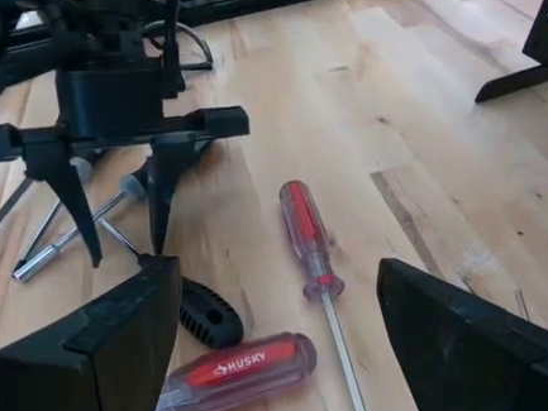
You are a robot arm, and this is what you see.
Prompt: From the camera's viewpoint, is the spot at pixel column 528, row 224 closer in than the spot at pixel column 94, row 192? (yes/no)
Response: Yes

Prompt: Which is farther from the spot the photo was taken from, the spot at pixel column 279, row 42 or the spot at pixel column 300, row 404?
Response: The spot at pixel column 279, row 42

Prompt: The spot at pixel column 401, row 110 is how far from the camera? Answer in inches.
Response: 14.9 in

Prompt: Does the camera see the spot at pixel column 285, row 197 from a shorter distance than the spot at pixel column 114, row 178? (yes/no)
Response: Yes

